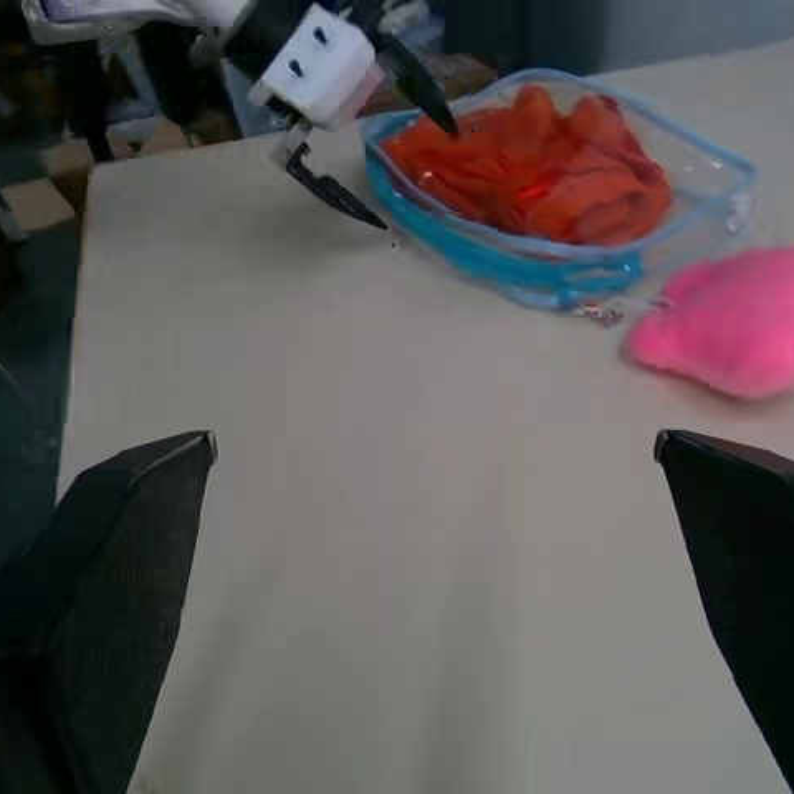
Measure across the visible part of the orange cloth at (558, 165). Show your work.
Real size ≈ 19.8 cm
Edges: (390, 138), (669, 183)
Size in the image = √((669 - 390)² + (183 - 138)²) = 283 px
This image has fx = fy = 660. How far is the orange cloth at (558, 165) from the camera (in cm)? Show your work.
Distance = focal length × real size / size in the image = 660 × 19.8 / 283 = 46.2 cm
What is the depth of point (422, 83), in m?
0.388
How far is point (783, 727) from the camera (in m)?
0.071
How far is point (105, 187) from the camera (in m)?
0.595
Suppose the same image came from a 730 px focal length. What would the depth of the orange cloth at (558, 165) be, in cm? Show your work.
Distance = focal length × real size / size in the image = 730 × 19.8 / 283 = 51.1 cm
